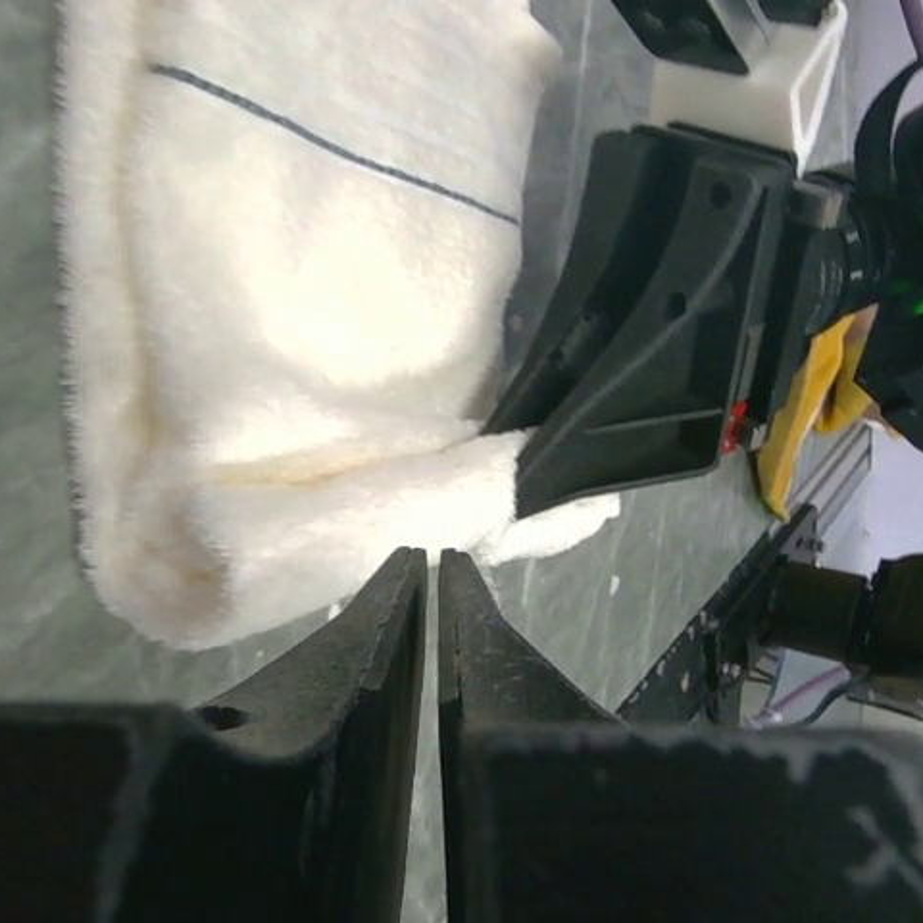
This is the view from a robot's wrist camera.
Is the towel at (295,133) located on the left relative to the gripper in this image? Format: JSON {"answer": true}
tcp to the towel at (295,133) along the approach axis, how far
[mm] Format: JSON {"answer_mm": 119}
